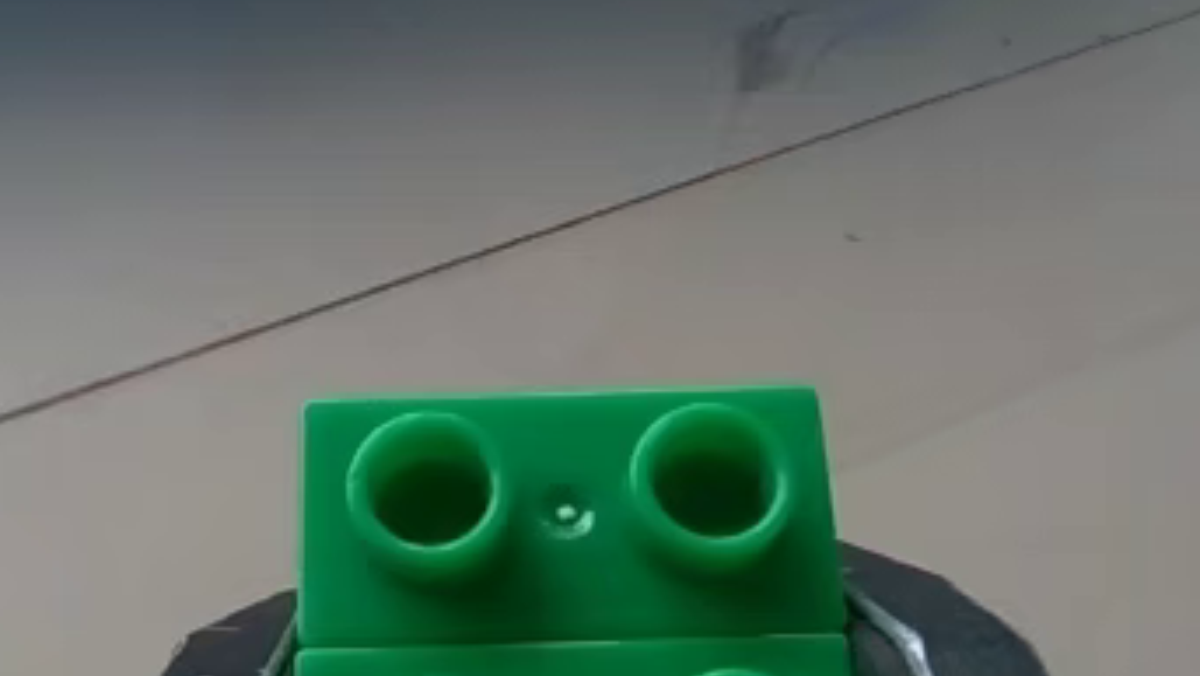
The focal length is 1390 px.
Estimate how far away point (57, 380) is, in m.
0.157
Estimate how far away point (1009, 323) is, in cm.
16.3
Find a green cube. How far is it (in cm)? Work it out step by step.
Position in the image: (488, 520)
Endpoints: (303, 523), (831, 510)
Apparent span = sqrt((831 - 303)^2 + (523 - 510)^2) = 528 px
Real span: about 3.3 cm
Distance from the camera = focal length * real span / apparent span = 1390 * 3.3 / 528 = 8.7 cm
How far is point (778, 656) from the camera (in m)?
0.082
